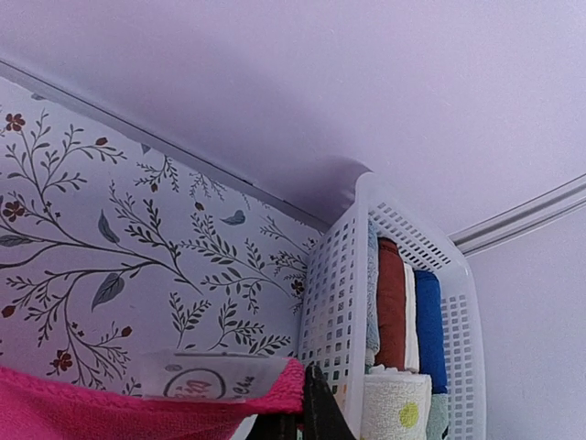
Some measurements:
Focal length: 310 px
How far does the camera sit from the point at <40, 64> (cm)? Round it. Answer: 19cm
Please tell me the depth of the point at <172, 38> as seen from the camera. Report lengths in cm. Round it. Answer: 19cm
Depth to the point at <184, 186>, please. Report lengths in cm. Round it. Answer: 26cm
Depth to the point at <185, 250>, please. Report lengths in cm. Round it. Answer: 24cm
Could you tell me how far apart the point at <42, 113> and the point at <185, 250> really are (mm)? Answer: 171mm
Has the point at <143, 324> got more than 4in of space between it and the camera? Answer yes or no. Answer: Yes
